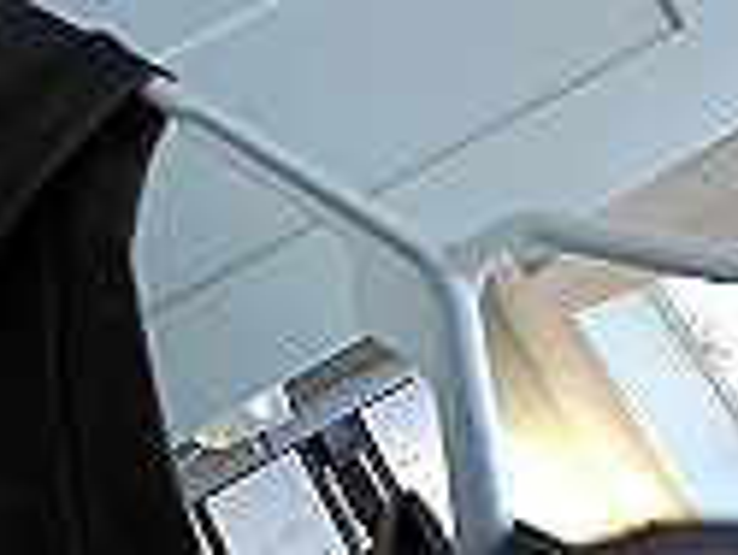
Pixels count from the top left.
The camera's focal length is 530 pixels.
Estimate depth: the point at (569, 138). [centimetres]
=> The estimated depth of the point at (569, 138) from the camera is 41.4 cm.
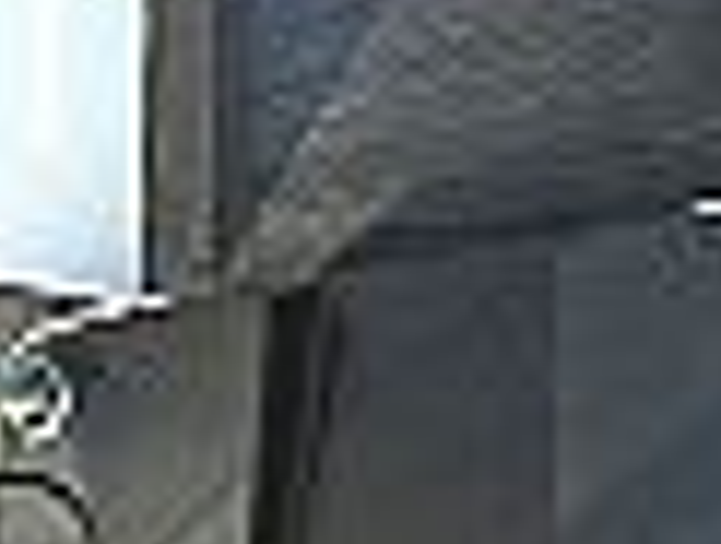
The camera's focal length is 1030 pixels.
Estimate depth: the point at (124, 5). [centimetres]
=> The estimated depth of the point at (124, 5) from the camera is 103.2 cm.
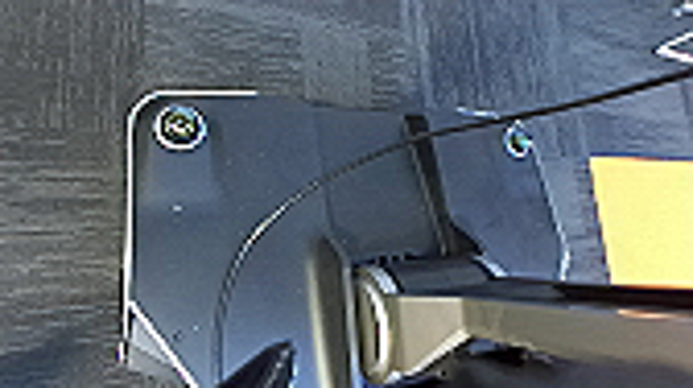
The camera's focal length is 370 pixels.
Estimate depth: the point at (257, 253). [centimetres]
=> The estimated depth of the point at (257, 253) from the camera is 42.2 cm.
